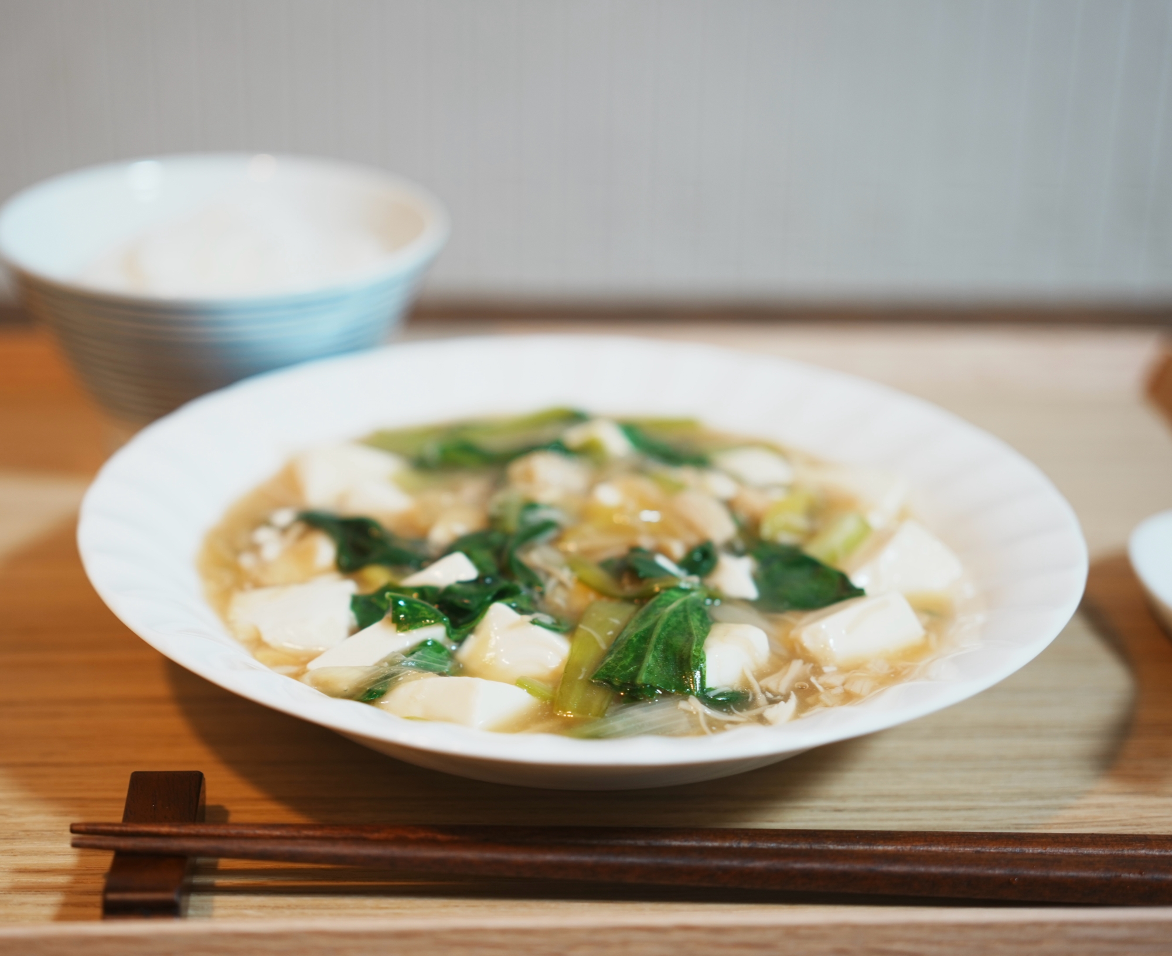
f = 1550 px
Which of these is closer to the viewer: the green leafy vegetable at pixel (480, 439) or the bok choy leaf at pixel (364, 543)? Tell me briefly.
Going with the bok choy leaf.
In this picture, how far from the camera is the white tofu at pixel (460, 702)? Tell me briefly.
Roughly 30.9 cm from the viewpoint.
Out of the wooden chopstick rest at pixel (153, 870) and the surface at (446, 645), which one is the farther away? Answer in a sentence.
It's the surface at (446, 645).
How far into the scene is the surface at (636, 646), counting from the camera? Answer in a sentence.
I'd estimate 32.7 cm.
What distance is the surface at (996, 519) from the camera at? Tell me briefly.
About 36.6 cm.
How far apart, point to point, are the bok choy leaf at pixel (364, 543) and the white tofu at pixel (460, 702)? Tell me briefly.
About 8.1 cm apart.
What's the camera depth reading for the surface at (648, 633)? Tell me briefly.
33.0 cm.
